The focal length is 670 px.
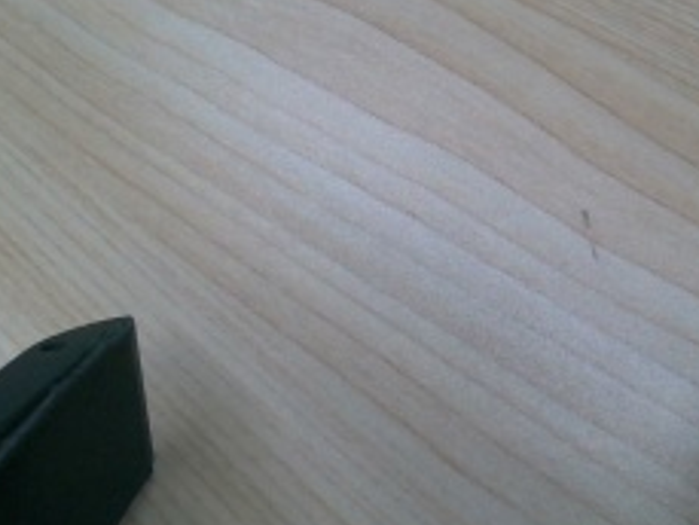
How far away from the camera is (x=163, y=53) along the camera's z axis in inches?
5.41

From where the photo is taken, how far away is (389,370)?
10.1 cm

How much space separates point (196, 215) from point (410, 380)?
0.155 ft

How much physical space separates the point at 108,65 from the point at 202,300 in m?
0.06

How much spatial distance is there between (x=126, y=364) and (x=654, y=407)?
74mm

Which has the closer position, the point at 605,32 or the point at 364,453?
the point at 364,453

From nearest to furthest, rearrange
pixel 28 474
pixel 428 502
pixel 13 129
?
pixel 28 474, pixel 428 502, pixel 13 129

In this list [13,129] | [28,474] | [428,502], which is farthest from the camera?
[13,129]

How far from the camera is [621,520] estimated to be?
0.09 m

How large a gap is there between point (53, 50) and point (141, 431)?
9.2 centimetres

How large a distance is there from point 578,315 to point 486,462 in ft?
0.09

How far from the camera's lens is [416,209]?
0.377ft

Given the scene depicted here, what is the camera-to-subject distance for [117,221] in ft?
0.39

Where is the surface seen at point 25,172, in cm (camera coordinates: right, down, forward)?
(-5.8, -1.6, 12.5)

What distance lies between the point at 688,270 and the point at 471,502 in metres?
0.05

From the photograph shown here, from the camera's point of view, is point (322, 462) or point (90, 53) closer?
point (322, 462)

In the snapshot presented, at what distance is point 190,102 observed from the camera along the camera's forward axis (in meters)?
0.13

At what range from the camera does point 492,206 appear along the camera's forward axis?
0.11 metres

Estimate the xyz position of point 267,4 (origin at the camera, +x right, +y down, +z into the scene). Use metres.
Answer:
(-0.017, -0.054, 0.143)

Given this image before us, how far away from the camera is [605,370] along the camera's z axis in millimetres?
98

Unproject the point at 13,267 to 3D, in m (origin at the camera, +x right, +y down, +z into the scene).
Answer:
(-0.056, 0.001, 0.116)

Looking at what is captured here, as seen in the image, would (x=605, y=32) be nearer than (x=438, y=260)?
No

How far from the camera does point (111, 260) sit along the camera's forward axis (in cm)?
11.5
